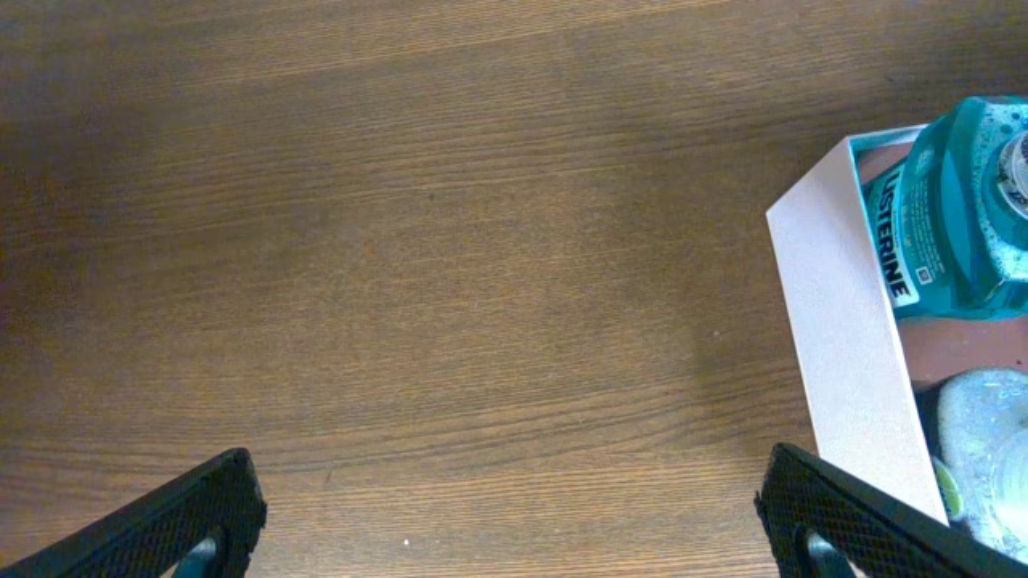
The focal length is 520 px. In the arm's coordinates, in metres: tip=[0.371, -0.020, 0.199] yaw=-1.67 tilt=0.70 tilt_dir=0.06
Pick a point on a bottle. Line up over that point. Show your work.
Bottle: pixel (956, 209)
Spot straight below the gripper: (559, 433)
Offset right in the image ~ 0.140 m
Offset up in the image ~ 0.079 m
Image right, in the arm's axes = (cos(yaw), sin(yaw)) = (cos(-1.67), sin(-1.67)) = (-0.099, -0.995)
Image up, in the arm's axes = (-sin(yaw), cos(yaw)) = (0.995, -0.099)
Move = offset right * image right + offset up * image up = 0.140 * (-0.099, -0.995) + 0.079 * (0.995, -0.099) = (0.065, -0.147) m
Goal = tip + move = (0.371, -0.020) + (0.065, -0.147) = (0.436, -0.167) m
Distance to move = sqrt(0.065**2 + (-0.147)**2) = 0.161 m
Lined up before the move (within 0.02 m)? 0.161 >= 0.02, so no
